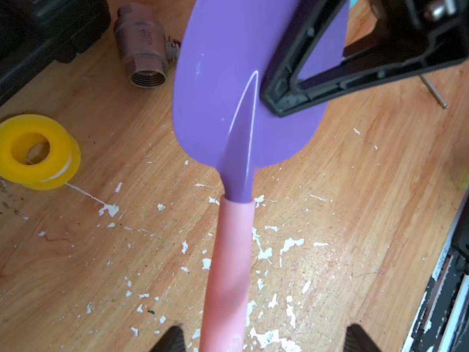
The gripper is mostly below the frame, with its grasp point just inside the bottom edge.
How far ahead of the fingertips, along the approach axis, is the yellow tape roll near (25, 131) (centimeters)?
15.6 centimeters

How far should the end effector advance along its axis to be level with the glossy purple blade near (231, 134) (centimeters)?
4.9 centimeters

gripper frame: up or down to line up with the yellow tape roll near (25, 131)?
up

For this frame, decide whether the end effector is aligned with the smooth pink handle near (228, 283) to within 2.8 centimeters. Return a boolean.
true

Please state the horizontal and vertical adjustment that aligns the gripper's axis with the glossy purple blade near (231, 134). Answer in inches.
left: 0.5 inches, up: 2.2 inches

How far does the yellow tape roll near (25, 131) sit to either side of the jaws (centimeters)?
left: 20.0 centimeters

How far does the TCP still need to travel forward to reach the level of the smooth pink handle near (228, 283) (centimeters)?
2.6 centimeters

